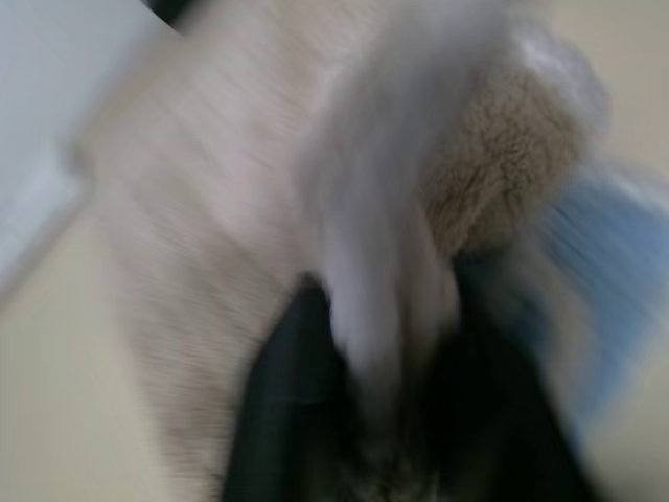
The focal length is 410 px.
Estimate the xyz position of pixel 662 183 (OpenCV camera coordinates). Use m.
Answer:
(0.075, -0.015, 0.091)

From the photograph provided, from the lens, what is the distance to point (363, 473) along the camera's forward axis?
0.222 ft

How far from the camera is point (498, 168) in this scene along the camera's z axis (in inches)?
3.15

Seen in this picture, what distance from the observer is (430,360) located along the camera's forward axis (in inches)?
2.50

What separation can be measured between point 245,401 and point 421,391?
0.088 ft

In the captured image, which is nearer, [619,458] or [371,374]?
[371,374]

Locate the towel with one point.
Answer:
[209, 209]

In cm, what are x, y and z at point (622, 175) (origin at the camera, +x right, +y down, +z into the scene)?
(6.6, -1.7, 9.1)

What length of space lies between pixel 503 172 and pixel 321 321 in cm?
4.7

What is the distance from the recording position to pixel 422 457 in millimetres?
65

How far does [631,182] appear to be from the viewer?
0.300 ft

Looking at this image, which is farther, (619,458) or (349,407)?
(619,458)

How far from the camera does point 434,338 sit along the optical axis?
6.4 cm

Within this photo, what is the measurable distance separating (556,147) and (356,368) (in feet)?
0.199

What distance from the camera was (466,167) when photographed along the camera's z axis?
79 mm

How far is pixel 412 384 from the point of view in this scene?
0.210 feet

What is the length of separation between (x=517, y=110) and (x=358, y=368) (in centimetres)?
5.8
